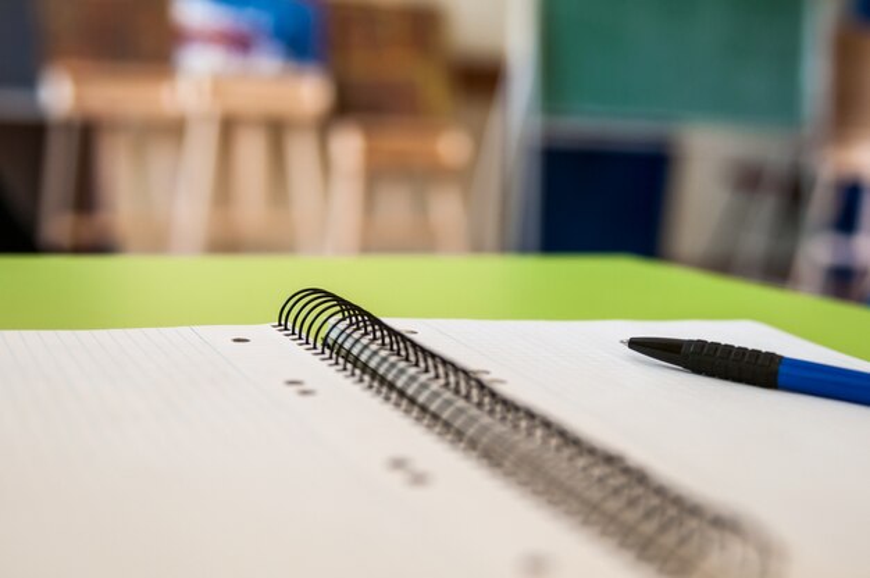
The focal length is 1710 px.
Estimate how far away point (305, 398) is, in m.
0.54
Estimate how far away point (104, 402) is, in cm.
53.3
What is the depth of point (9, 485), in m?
0.52
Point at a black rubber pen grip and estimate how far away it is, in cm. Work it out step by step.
Location: (731, 363)
Opposite edges: (681, 352), (778, 371)
Size in pixels = sqrt((778 - 681)^2 + (371 - 352)^2) = 99 px
Physical size ≈ 3.2 cm
Depth = focal length * physical size / size in pixels = 1710 * 3.2 / 99 = 55.3 cm
